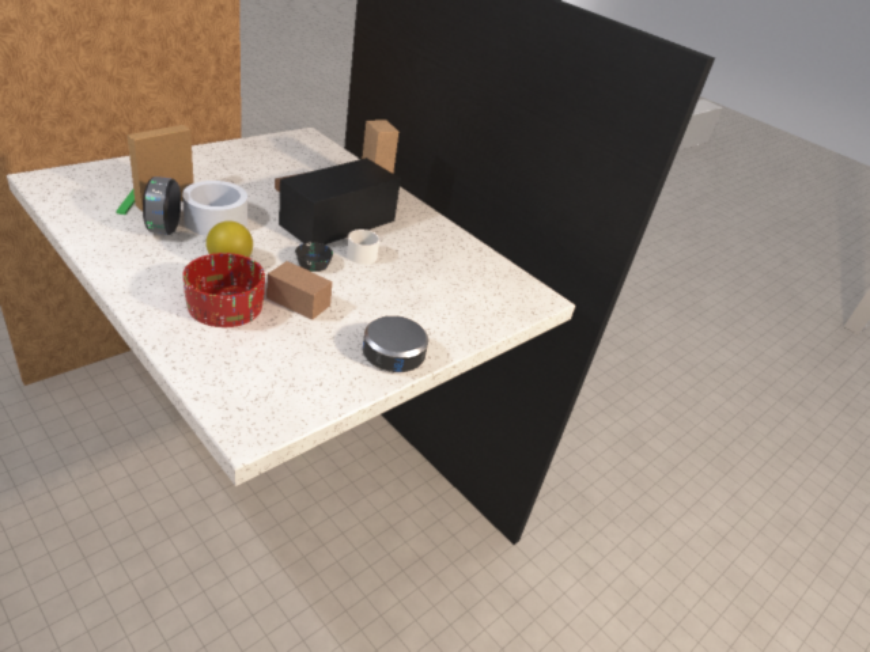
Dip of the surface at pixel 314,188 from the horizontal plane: 0 deg
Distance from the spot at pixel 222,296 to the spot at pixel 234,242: 13.1 cm
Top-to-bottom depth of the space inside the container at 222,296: 5.0 cm
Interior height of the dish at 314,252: 1.8 cm
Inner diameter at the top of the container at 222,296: 9.7 cm
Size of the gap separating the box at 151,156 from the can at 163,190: 2.6 cm
